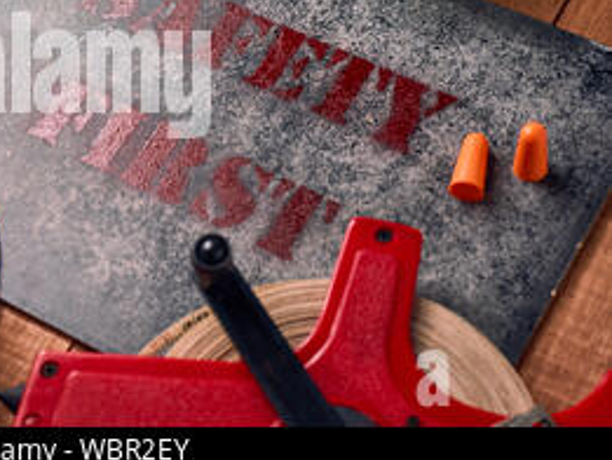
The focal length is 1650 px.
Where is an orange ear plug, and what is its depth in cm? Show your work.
Position in the image: (470, 170)
Edge pixels: (463, 200), (477, 134)
Apparent span = √((477 - 463)² + (200 - 134)²) = 67 px
Actual span ≈ 2.3 cm
Depth = focal length · actual span / apparent span = 1650 · 2.3 / 67 = 56.6 cm
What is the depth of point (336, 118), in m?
0.579
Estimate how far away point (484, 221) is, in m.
0.554
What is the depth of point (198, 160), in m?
0.577
